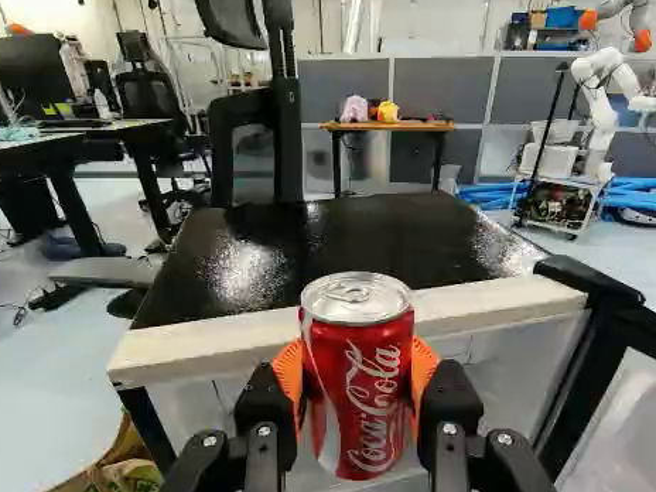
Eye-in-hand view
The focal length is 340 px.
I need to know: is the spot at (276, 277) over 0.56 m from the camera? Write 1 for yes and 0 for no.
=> 0
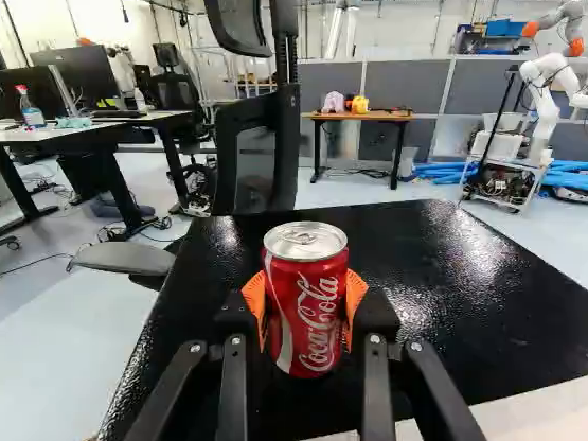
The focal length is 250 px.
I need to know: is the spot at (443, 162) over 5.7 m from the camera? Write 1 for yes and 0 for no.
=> 0
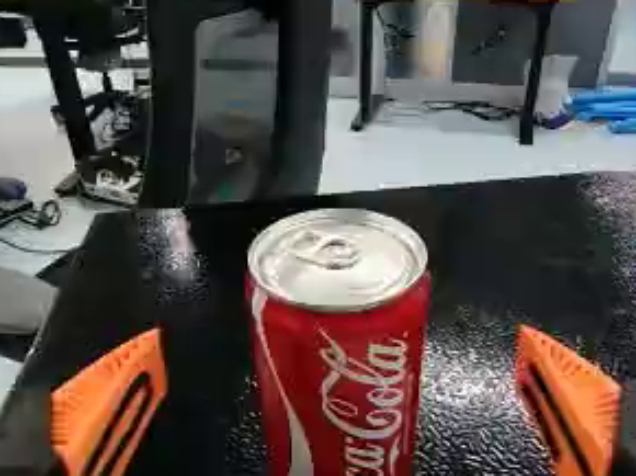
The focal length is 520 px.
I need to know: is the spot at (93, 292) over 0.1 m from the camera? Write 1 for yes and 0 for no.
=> 1
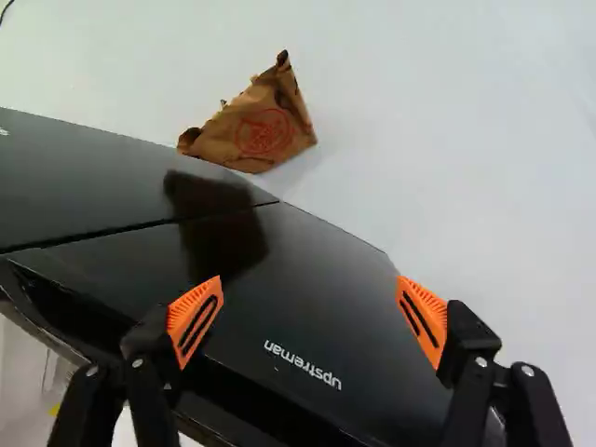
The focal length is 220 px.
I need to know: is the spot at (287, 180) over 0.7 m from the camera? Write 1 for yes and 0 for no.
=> 1
